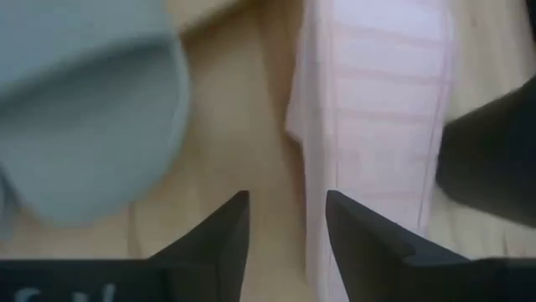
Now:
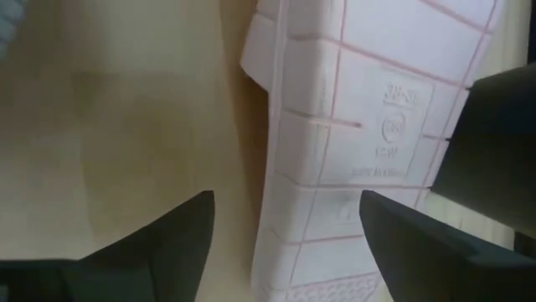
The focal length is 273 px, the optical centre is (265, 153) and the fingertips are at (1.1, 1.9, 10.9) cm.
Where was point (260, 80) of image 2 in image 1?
[297, 133]
